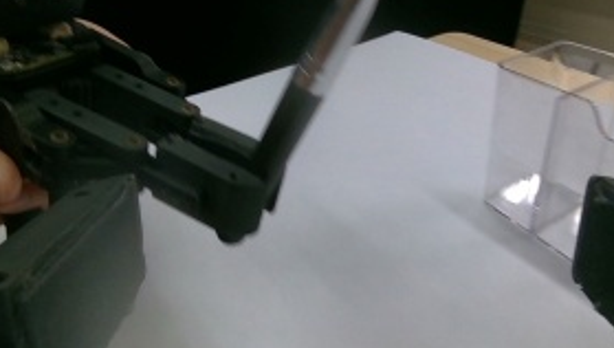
The estimated distance from the surface at column 612, row 254 to the surface at column 346, row 285 is 208 millimetres.
Relative to the camera, the surface at column 346, row 280 sits at a depth of 282 millimetres.
Between the surface at column 144, row 155 and the surface at column 113, row 316, the lens is nearest to the surface at column 113, row 316.
The z-distance from the camera to the surface at column 346, row 285 is 280 millimetres.
In this image, the depth of the surface at column 612, row 254 is roughly 80 millimetres.
Checking the surface at column 549, row 313 against the surface at column 300, row 3, the farther from the camera turns out to be the surface at column 300, row 3.
